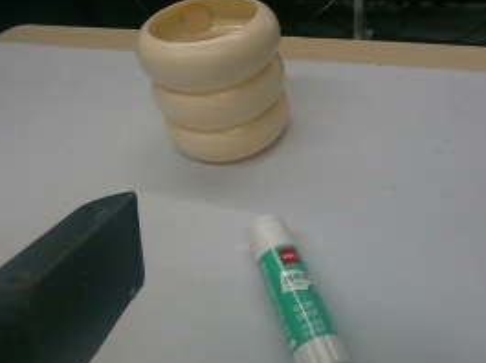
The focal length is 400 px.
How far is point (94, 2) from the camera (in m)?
1.491
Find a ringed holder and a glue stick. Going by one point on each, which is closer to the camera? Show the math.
Ringed holder: at (213, 77), depth ≈ 25.3 cm
Glue stick: at (298, 297), depth ≈ 19.7 cm
Comparison: 19.7 < 25.3
Answer: glue stick
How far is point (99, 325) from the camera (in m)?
0.074
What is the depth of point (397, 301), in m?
0.217
